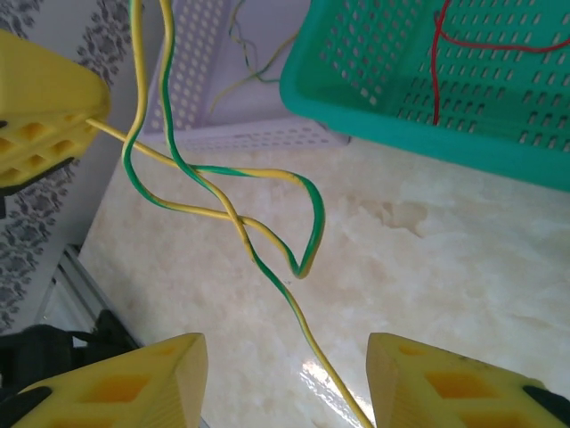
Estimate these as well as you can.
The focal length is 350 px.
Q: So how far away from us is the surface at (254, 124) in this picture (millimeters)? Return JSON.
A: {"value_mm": 305}
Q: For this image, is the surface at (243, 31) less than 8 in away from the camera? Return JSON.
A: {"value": false}
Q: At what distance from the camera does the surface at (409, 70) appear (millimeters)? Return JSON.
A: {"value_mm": 313}
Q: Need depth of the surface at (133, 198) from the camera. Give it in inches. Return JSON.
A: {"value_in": 22.0}
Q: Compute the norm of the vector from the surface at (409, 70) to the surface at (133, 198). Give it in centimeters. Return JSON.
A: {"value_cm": 44.2}
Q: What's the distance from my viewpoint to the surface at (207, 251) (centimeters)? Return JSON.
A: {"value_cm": 42.5}
